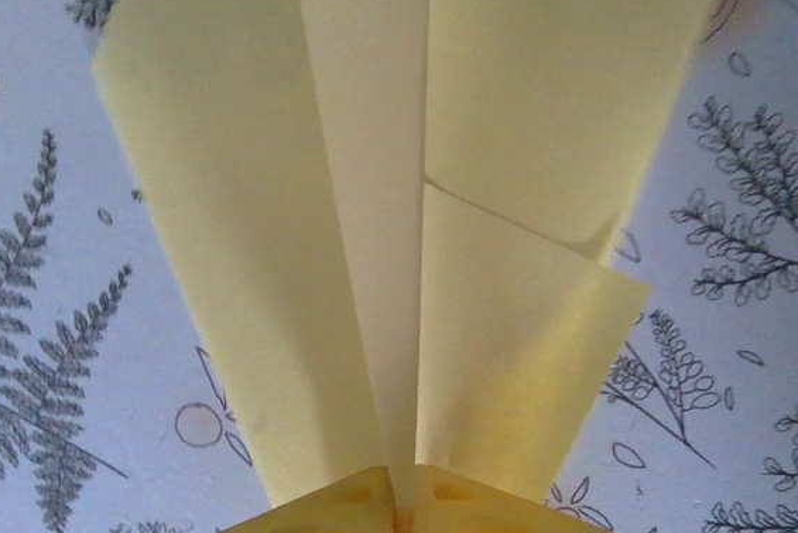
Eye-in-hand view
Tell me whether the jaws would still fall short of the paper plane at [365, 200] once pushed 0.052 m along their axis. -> no
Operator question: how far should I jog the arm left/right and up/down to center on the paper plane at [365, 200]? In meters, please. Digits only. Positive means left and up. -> [0.006, 0.044]
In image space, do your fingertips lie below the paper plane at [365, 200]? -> yes
